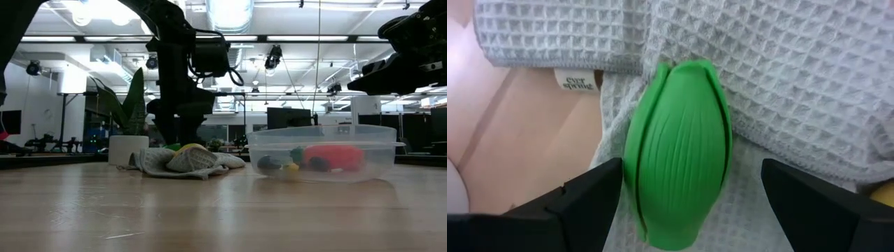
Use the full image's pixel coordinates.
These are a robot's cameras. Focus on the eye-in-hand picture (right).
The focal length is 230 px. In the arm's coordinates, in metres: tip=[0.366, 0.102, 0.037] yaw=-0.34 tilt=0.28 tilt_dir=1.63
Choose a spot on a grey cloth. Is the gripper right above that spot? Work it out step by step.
Grey cloth: at (796, 78)
Where the gripper would land: (693, 167)
Offset right in the picture ≈ 0.048 m
Offset up in the picture ≈ 0.042 m
Picture right, in the arm's axes = (cos(yaw), sin(yaw)) = (cos(-0.34), sin(-0.34)) = (0.943, -0.333)
Picture up, in the arm's axes = (-sin(yaw), cos(yaw)) = (0.333, 0.943)
Move = offset right * picture right + offset up * picture up = 0.048 * (0.943, -0.333) + 0.042 * (0.333, 0.943) = (0.059, 0.024) m
New position = tip + move = (0.366, 0.102) + (0.059, 0.024) = (0.425, 0.126) m
Distance to move = sqrt(0.059^2 + 0.024^2) = 0.064 m
Lined up (within 0.02 m)? 0.064 >= 0.02, so no
